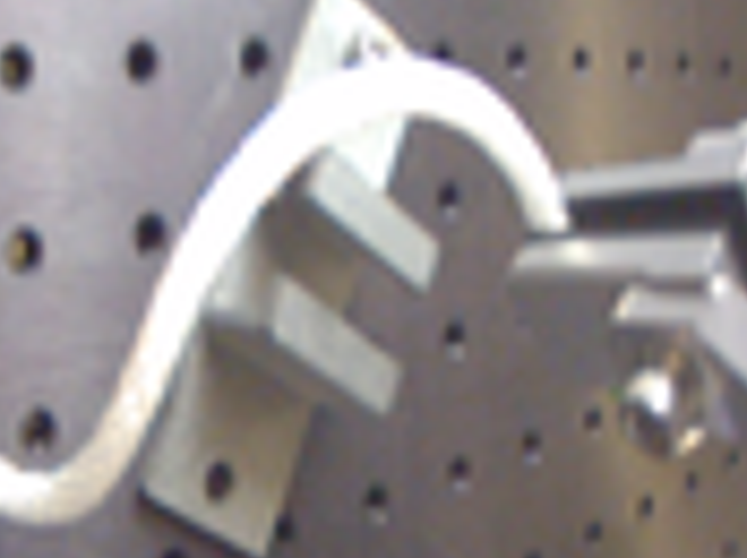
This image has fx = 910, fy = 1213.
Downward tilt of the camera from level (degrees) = 53
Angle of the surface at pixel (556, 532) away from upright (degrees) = 90
